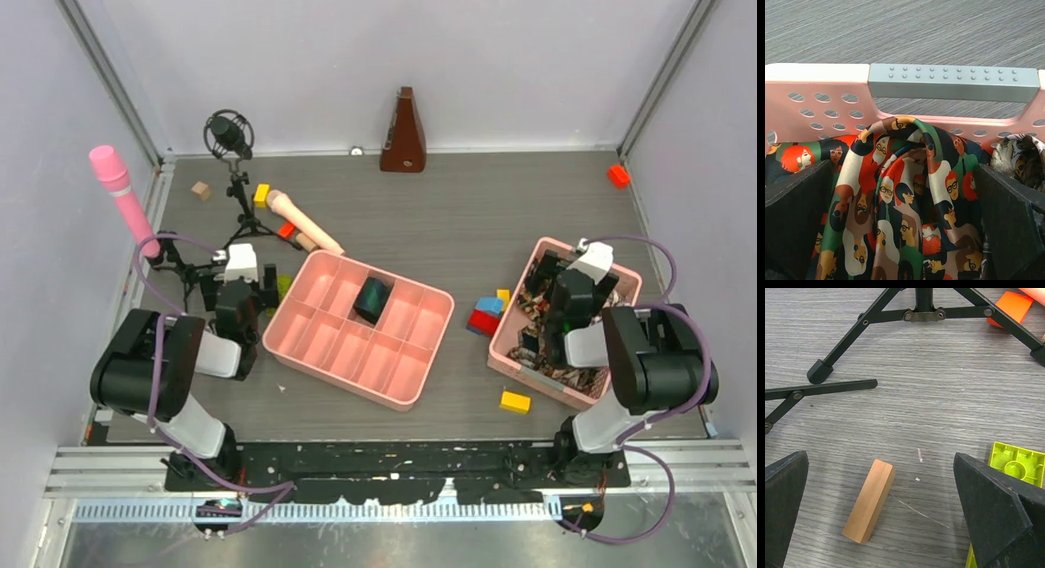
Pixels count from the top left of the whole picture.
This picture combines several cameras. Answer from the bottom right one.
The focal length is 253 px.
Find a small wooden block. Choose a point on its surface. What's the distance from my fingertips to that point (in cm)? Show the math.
Where the fingertips would meet: pixel (878, 459), depth ≈ 14.9 cm
Small wooden block: pixel (870, 499), depth ≈ 15.3 cm
Forward = object depth - fingertip depth = 15.3 - 14.9 = 0.4 cm
Right of the fingertips ≈ -0.5 cm
Down from the fingertips ≈ 2.5 cm
Straight-line distance = √(forward² + right² + down²) = √(0.4² + (-0.5)² + 2.5²) = 2.6 cm
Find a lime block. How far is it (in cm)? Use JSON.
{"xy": [1019, 463], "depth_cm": 15.8}
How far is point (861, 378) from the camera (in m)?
0.219
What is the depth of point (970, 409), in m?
0.192
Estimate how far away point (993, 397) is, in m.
0.192
